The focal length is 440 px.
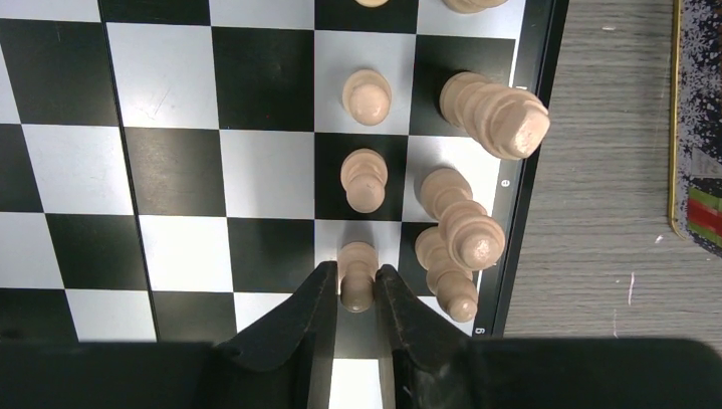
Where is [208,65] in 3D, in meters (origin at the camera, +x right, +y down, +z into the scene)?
(-0.048, -0.044, 0.138)

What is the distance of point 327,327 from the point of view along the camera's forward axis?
12.1 cm

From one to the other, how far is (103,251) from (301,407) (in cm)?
12.3

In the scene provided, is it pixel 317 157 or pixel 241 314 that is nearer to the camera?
pixel 317 157

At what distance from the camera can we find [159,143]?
0.146 metres

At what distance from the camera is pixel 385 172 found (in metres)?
0.144

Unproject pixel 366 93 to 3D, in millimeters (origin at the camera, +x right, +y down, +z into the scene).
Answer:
(1, -29, 117)

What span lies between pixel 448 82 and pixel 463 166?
30 millimetres

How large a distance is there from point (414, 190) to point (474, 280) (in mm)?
45

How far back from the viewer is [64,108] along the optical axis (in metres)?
0.141

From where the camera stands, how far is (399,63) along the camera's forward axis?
140 mm

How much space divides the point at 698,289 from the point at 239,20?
21.9 centimetres

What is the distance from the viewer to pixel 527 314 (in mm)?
194

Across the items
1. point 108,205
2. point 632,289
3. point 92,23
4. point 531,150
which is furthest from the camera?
point 632,289

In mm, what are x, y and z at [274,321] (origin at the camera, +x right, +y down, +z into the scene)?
(-18, 25, 92)

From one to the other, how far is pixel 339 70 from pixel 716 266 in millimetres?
184

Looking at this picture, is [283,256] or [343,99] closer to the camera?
[343,99]

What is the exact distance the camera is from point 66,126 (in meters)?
0.143

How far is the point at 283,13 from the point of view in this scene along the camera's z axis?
13.4 centimetres

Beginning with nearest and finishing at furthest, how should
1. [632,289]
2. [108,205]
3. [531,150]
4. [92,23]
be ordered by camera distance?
[531,150] → [92,23] → [108,205] → [632,289]

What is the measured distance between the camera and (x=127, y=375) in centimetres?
3.2

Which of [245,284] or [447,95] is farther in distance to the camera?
[245,284]

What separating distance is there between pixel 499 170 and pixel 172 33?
0.379 feet
